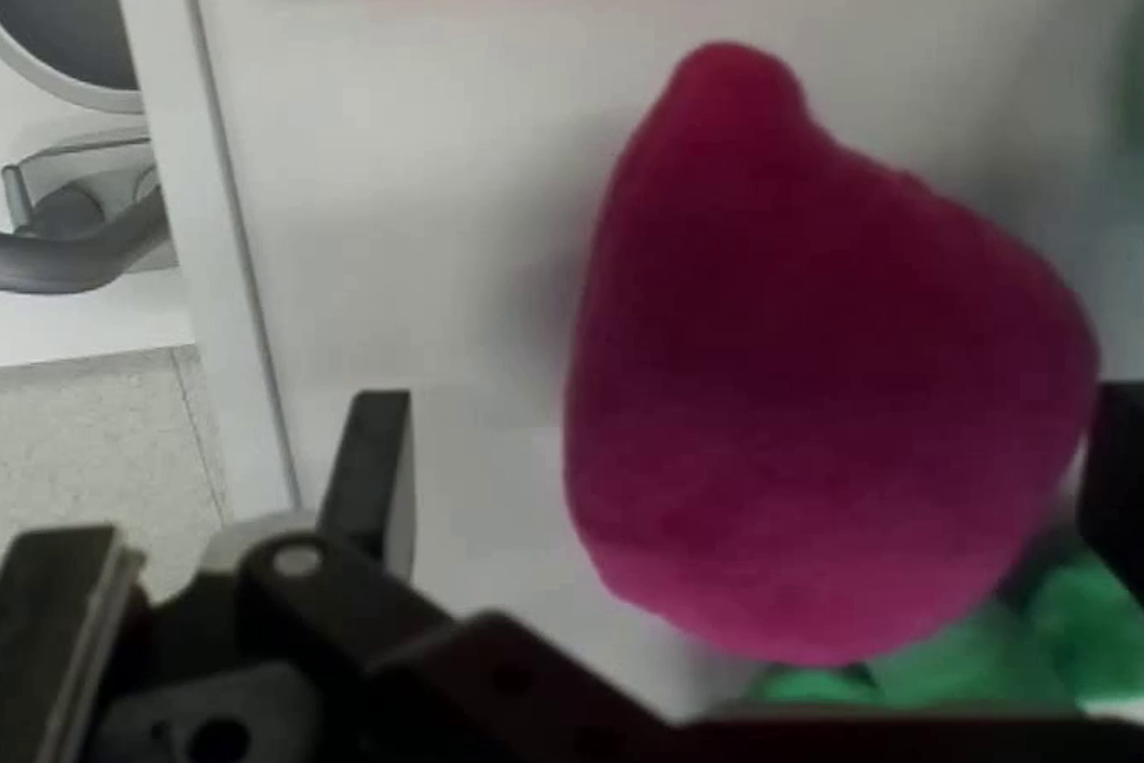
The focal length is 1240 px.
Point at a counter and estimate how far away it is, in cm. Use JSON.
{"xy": [412, 222], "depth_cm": 16.6}
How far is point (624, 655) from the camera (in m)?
0.182
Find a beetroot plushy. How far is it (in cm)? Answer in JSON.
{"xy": [804, 407], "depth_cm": 13.2}
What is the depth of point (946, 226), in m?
0.135
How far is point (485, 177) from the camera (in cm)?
16.5
